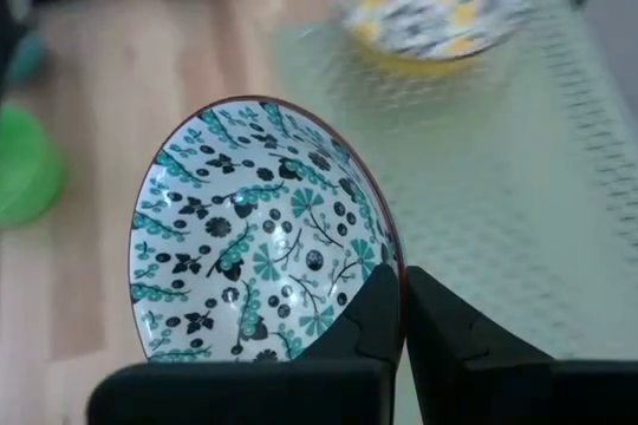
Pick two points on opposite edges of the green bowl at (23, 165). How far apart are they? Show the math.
Actual size ≈ 10.2 cm
Edges: (23, 111), (23, 222)
Size in pixels = 222 − 111 = 111 px
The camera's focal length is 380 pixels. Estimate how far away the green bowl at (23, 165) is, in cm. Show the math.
Depth = focal length × actual size / size in pixels = 380 × 10.2 / 111 = 34.9 cm
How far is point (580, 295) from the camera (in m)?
0.346
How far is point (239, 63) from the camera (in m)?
0.419
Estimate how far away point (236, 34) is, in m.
0.431
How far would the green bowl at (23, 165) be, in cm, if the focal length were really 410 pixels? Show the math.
Depth = focal length × actual size / size in pixels = 410 × 10.2 / 111 = 37.7 cm
